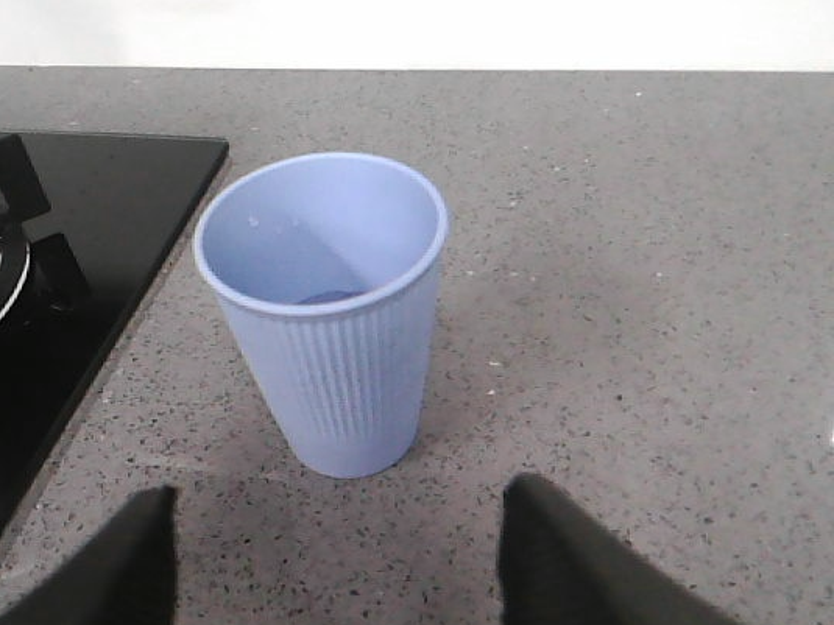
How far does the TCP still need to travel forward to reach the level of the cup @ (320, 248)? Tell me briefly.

17.9 centimeters in the pointing direction.

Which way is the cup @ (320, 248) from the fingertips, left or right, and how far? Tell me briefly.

About 0.6 centimeters to the left, I think.

